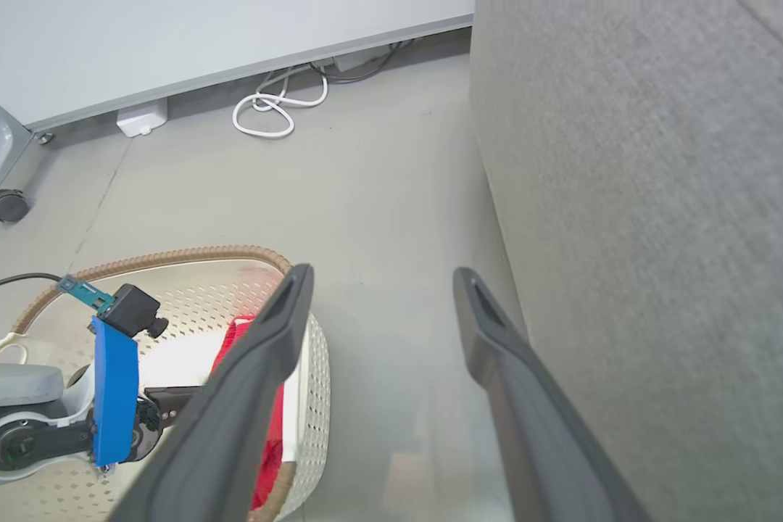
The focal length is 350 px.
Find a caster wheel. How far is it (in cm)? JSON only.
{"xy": [6, 204], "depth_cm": 61.1}
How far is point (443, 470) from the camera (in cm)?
33.4
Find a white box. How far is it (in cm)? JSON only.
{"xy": [142, 119], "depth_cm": 68.5}
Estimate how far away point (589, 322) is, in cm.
15.7
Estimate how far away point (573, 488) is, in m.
0.05
